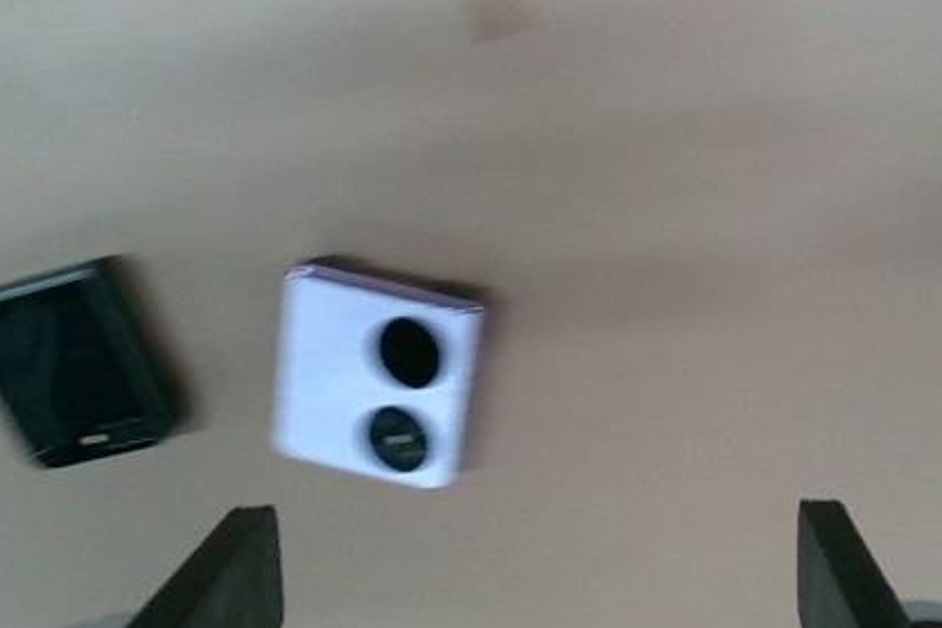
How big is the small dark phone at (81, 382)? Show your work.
Real span ≈ 8.4 cm
Edges: (28, 278), (118, 453)
Span in the image = √((118 - 28)² + (453 - 278)²) = 197 px
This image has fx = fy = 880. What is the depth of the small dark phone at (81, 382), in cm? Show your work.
Depth = focal length · real span / span in the image = 880 · 8.4 / 197 = 37.5 cm
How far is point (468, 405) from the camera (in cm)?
36.5
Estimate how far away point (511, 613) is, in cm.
39.3
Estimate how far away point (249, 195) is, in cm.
34.8
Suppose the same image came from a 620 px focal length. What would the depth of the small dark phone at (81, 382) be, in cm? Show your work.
Depth = focal length · real span / span in the image = 620 · 8.4 / 197 = 26.4 cm
